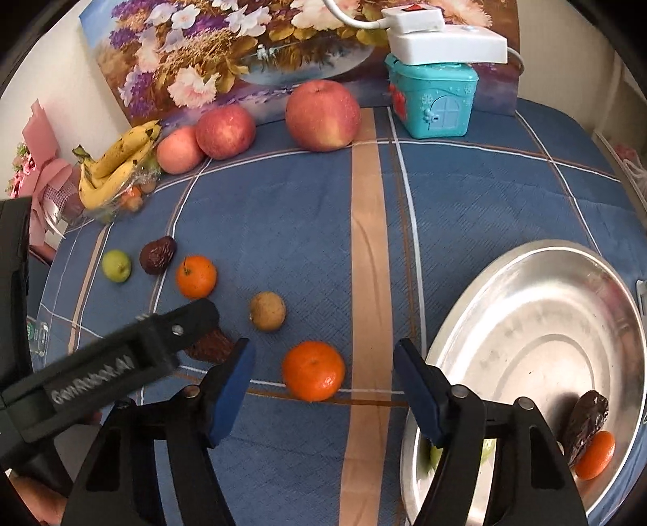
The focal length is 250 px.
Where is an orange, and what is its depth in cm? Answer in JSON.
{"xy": [313, 367], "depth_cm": 12.8}
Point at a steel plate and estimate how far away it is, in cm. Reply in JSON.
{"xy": [526, 298], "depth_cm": 13.0}
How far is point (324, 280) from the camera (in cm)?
17.2
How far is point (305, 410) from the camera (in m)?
0.144
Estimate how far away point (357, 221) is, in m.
0.181
